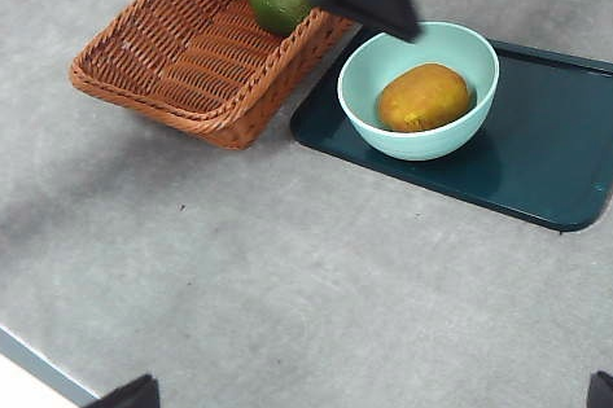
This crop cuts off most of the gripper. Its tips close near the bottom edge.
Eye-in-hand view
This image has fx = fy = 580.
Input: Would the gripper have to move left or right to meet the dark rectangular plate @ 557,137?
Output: Right.
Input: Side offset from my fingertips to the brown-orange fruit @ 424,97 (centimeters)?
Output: 3.9 centimeters right.
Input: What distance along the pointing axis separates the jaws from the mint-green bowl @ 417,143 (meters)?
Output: About 0.318 meters.
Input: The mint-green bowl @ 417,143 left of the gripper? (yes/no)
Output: No.
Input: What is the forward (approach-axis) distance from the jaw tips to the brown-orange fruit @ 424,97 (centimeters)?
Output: About 35.1 centimeters.
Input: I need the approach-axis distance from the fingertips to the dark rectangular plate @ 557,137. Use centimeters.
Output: About 34.7 centimeters.
